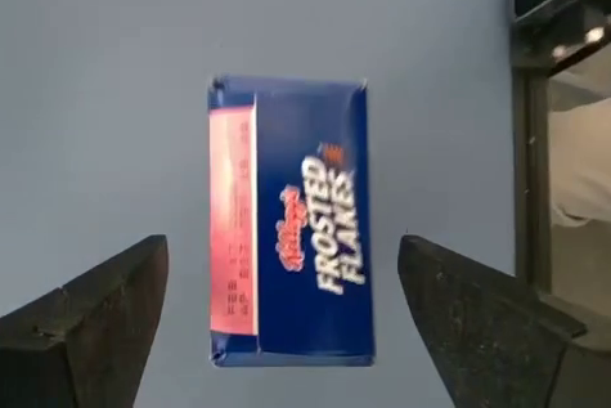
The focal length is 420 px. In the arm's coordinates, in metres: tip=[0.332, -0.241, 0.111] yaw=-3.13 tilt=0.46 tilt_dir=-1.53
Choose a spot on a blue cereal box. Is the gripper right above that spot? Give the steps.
Blue cereal box: at (288, 222)
Where the gripper would land: (285, 252)
Offset right in the image ≈ 0.000 m
Offset up in the image ≈ 0.008 m
Image right, in the arm's axes = (cos(yaw), sin(yaw)) = (cos(-3.13), sin(-3.13)) = (-1.000, -0.012)
Image up, in the arm's axes = (-sin(yaw), cos(yaw)) = (0.012, -1.000)
Move = offset right × image right + offset up × image up = 0.000 × (-1.000, -0.012) + 0.008 × (0.012, -1.000) = (0.000, -0.008) m
Target = tip + move = (0.332, -0.241) + (0.000, -0.008) = (0.332, -0.249) m
Distance to move = √(0.000² + (-0.008)²) = 0.008 m
Lined up (within 0.02 m)? 0.008 < 0.02, so yes
